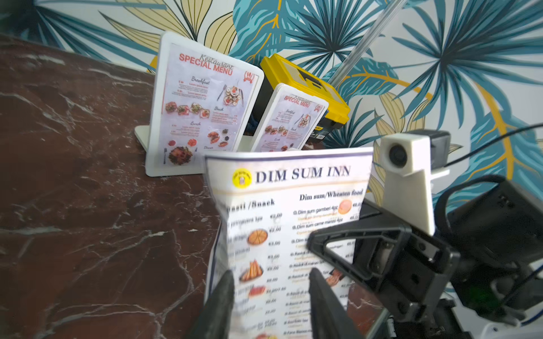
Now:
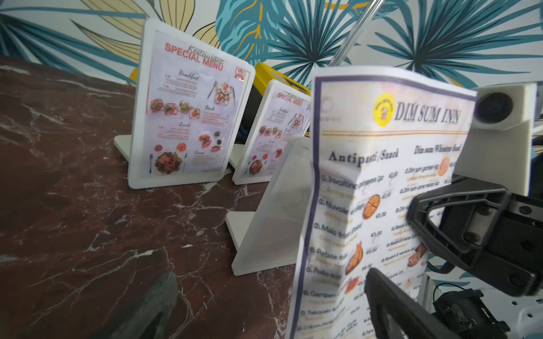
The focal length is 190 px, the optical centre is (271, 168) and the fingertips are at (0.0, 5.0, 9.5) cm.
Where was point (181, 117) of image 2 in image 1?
[192, 117]
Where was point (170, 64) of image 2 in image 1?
[183, 71]
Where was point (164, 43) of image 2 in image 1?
[179, 54]
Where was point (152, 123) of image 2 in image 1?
[167, 122]
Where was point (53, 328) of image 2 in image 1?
[88, 286]
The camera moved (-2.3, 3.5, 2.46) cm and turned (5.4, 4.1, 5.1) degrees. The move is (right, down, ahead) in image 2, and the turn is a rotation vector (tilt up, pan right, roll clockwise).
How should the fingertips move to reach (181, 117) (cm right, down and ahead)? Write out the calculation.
In image 1: (192, 117)
Lens distortion: small
Corrected for the turn = (192, 117) rotated by (-5.4, -4.1, -5.1) degrees = (174, 142)
Parallax in y = 142 - 117 = 25 px
Pixels from centre = 142 - 168 = -26 px
Depth = (focal length · move down - pixels from centre · move ahead) / parallax = (190 · 3.5 - (-26) · 2.46) / 25 = (665 - (-63.96)) / 25 = 728.96 / 25 = 29.2 cm
Right of the camera ≈ -13.8 cm
Down from the camera ≈ -7.3 cm
From the fingertips = (right, down, depth) - fingertips = (-13.8, -7.3, 29.2) - (0.0, 5.0, 9.5) = (-13.8, -12.3, 19.7) cm
Would the fingertips close on that exact spot? no
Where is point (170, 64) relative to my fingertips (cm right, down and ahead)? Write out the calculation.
In image 1: (183, 71)
Lens distortion: small
Corrected for the turn = (183, 71) rotated by (-5.4, -4.1, -5.1) degrees = (162, 98)
Parallax in y = 98 - 64 = 34 px
Pixels from centre = 98 - 168 = -70 px
Depth = (focal length · move down - pixels from centre · move ahead) / parallax = (190 · 3.5 - (-70) · 2.46) / 34 = (665 - (-172.2)) / 34 = 837.2 / 34 = 24.6 cm
Right of the camera ≈ -13.0 cm
Down from the camera ≈ -12.7 cm
From the fingertips = (right, down, depth) - fingertips = (-13.0, -12.7, 24.6) - (0.0, 5.0, 9.5) = (-13.0, -17.7, 15.1) cm
Would the fingertips close on that exact spot? no
